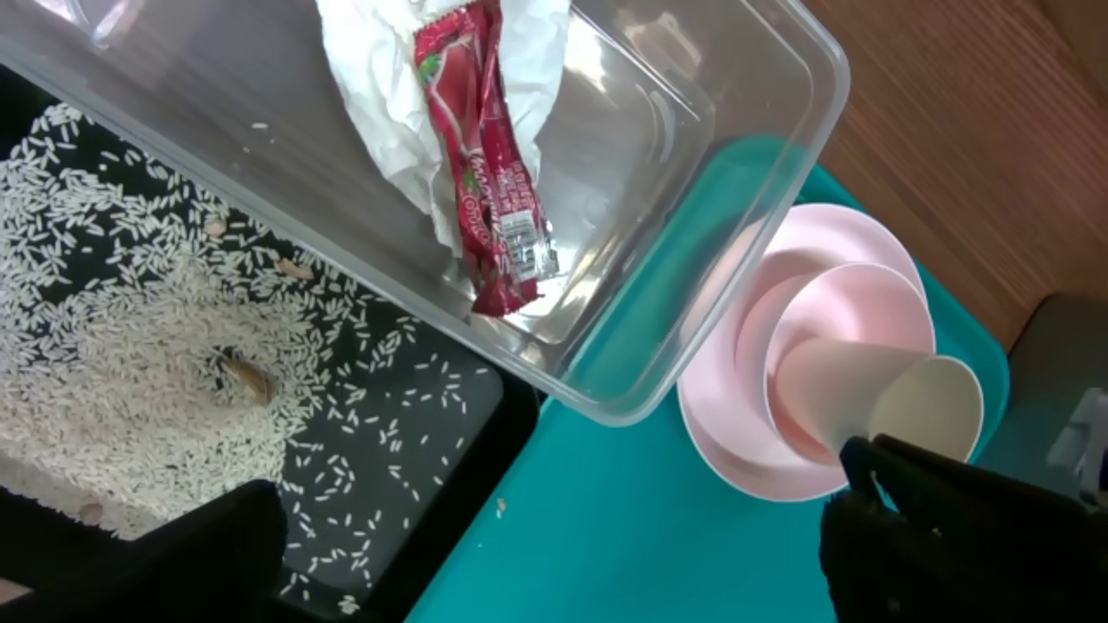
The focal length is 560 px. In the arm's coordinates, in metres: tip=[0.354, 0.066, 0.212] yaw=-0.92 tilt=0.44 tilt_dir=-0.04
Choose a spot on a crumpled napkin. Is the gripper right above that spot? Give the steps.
Crumpled napkin: pixel (374, 70)
Going straight down, the gripper lands at: (438, 330)
Error right in the image ≈ -0.029 m
Error up in the image ≈ 0.121 m
Image right, in the arm's axes = (cos(yaw), sin(yaw)) = (cos(-0.92), sin(-0.92)) = (0.606, -0.796)
Image up, in the arm's axes = (-sin(yaw), cos(yaw)) = (0.796, 0.606)
Move = error right · image right + error up · image up = -0.029 · (0.606, -0.796) + 0.121 · (0.796, 0.606) = (0.079, 0.096) m
Goal = tip + move = (0.354, 0.066) + (0.079, 0.096) = (0.433, 0.162) m
Length of the move = √(0.079² + 0.096²) = 0.124 m
Lined up (within 0.02 m)? 0.124 ≥ 0.02, so no
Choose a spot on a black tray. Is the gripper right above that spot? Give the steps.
Black tray: pixel (454, 416)
Going straight down, the gripper lands at: (438, 330)
Error right in the image ≈ 0.009 m
Error up in the image ≈ -0.048 m
Image right, in the arm's axes = (cos(yaw), sin(yaw)) = (cos(-0.92), sin(-0.92)) = (0.606, -0.796)
Image up, in the arm's axes = (-sin(yaw), cos(yaw)) = (0.796, 0.606)
Move = error right · image right + error up · image up = 0.009 · (0.606, -0.796) + (-0.048) · (0.796, 0.606) = (-0.033, -0.036) m
Goal = tip + move = (0.354, 0.066) + (-0.033, -0.036) = (0.321, 0.030) m
Length of the move = √((-0.033)² + (-0.036)²) = 0.049 m
Lined up (within 0.02 m)? 0.049 ≥ 0.02, so no
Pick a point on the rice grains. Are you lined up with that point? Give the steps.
Rice grains: pixel (141, 329)
Going straight down, the gripper lands at: (438, 330)
Error right in the image ≈ -0.136 m
Error up in the image ≈ 0.004 m
Image right, in the arm's axes = (cos(yaw), sin(yaw)) = (cos(-0.92), sin(-0.92)) = (0.606, -0.796)
Image up, in the arm's axes = (-sin(yaw), cos(yaw)) = (0.796, 0.606)
Move = error right · image right + error up · image up = -0.136 · (0.606, -0.796) + 0.004 · (0.796, 0.606) = (-0.079, 0.111) m
Goal = tip + move = (0.354, 0.066) + (-0.079, 0.111) = (0.275, 0.177) m
Length of the move = √((-0.079)² + 0.111²) = 0.136 m
Lined up (within 0.02 m)? 0.136 ≥ 0.02, so no
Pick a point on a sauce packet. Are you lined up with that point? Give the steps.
Sauce packet: pixel (476, 165)
Going straight down, the gripper lands at: (438, 330)
Error right in the image ≈ 0.014 m
Error up in the image ≈ 0.080 m
Image right, in the arm's axes = (cos(yaw), sin(yaw)) = (cos(-0.92), sin(-0.92)) = (0.606, -0.796)
Image up, in the arm's axes = (-sin(yaw), cos(yaw)) = (0.796, 0.606)
Move = error right · image right + error up · image up = 0.014 · (0.606, -0.796) + 0.080 · (0.796, 0.606) = (0.072, 0.037) m
Goal = tip + move = (0.354, 0.066) + (0.072, 0.037) = (0.426, 0.103) m
Length of the move = √(0.072² + 0.037²) = 0.081 m
Lined up (within 0.02 m)? 0.081 ≥ 0.02, so no
